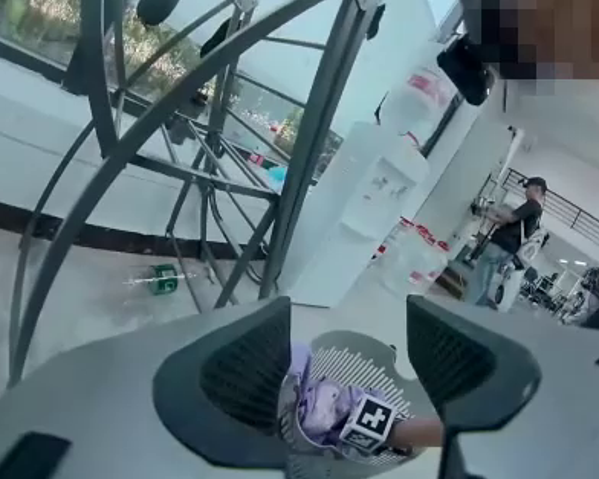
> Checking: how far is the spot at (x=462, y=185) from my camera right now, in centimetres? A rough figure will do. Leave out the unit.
191
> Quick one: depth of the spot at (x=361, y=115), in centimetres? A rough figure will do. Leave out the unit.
141
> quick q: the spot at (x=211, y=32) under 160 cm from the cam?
Yes.
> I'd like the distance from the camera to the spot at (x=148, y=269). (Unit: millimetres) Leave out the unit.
751
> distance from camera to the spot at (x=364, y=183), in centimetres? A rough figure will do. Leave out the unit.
82
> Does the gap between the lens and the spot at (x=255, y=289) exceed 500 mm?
Yes.
